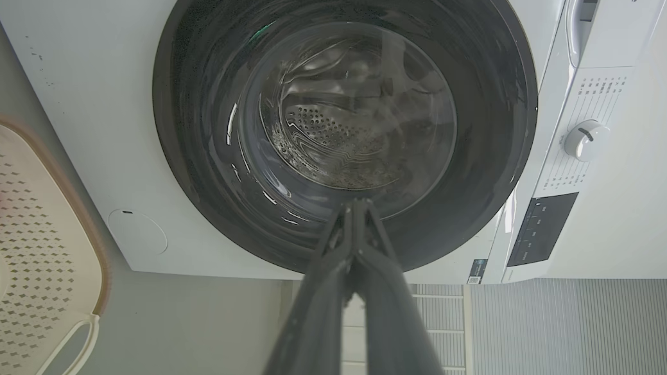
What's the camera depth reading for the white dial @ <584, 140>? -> 405 mm
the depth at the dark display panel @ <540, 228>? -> 510 mm
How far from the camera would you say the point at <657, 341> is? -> 949 mm
